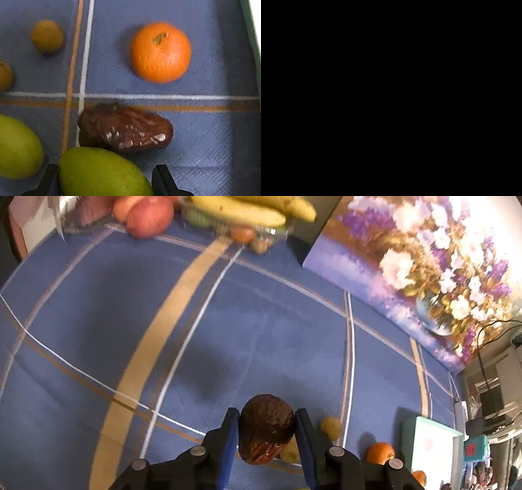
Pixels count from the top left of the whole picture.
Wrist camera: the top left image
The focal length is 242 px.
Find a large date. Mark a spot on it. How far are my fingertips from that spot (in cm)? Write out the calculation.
Where the fingertips would meet: at (106, 175), depth ≈ 12.9 cm
Large date: at (126, 133), depth ≈ 13.0 cm
Forward = object depth − fingertip depth = 13.0 − 12.9 = 0.1 cm
Right of the fingertips ≈ 1.0 cm
Down from the fingertips ≈ -2.3 cm
Total distance = √(forward² + right² + down²) = √(0.1² + 1.0² + (-2.3)²) = 2.5 cm
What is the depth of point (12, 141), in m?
0.138
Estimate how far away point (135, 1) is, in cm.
18.0
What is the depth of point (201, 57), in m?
0.156
